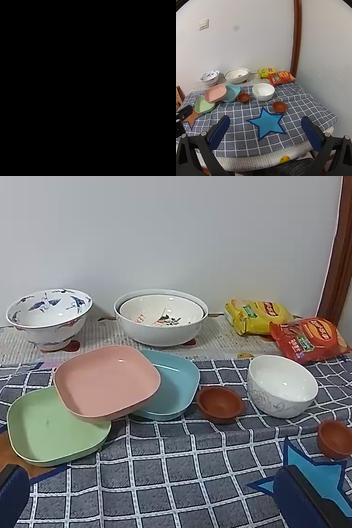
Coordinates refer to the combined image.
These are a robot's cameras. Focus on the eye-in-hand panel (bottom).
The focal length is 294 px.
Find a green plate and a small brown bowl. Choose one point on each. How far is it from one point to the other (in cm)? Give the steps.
Green plate: at (57, 429), depth ≈ 41.4 cm
Small brown bowl: at (220, 404), depth ≈ 45.5 cm
Offset across the image ≈ 25.0 cm
Depth offset = 45.5 − 41.4 = 4.1 cm
Straight-line distance = √(offset across the image² + depth offset²) = √(25.0² + 4.1²) = 25.3 cm
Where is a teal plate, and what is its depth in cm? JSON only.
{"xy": [174, 381], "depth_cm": 49.8}
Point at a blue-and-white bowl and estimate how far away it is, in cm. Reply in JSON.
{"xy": [49, 313], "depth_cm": 62.9}
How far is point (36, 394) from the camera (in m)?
0.437
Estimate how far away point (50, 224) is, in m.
0.546
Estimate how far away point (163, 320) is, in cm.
66.6
